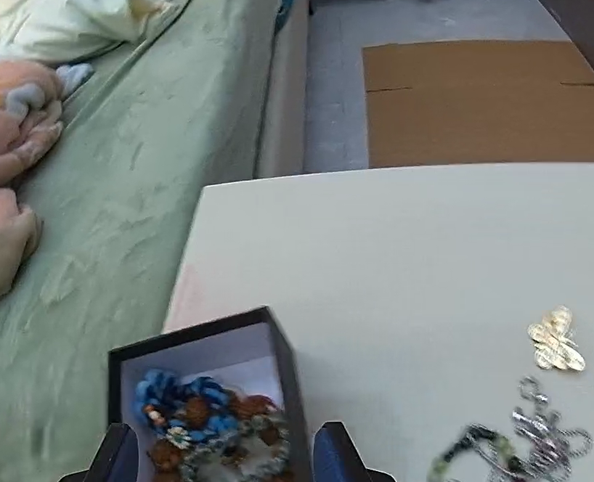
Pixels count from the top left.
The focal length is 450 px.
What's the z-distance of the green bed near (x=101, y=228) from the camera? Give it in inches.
The depth is 16.3 inches.
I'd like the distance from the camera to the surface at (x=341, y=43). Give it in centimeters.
Close to 135.4 centimeters.
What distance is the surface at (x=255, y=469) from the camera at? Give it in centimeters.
That's 22.5 centimeters.
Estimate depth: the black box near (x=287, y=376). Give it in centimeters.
It's 23.1 centimeters away.
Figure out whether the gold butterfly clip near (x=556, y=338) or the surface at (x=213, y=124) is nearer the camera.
The gold butterfly clip near (x=556, y=338), by the look of it.
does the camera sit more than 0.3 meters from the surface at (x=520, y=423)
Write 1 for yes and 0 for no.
0
